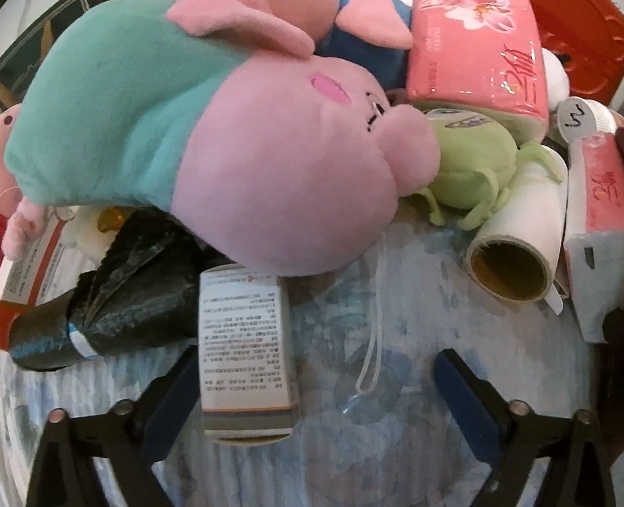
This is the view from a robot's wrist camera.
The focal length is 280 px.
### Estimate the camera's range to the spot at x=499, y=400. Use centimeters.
The camera sees the spot at x=499, y=400 at a depth of 6.5 centimeters.

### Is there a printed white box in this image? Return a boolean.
True

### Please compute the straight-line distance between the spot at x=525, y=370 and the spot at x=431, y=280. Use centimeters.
The spot at x=431, y=280 lies at a distance from the spot at x=525, y=370 of about 7.8 centimeters.

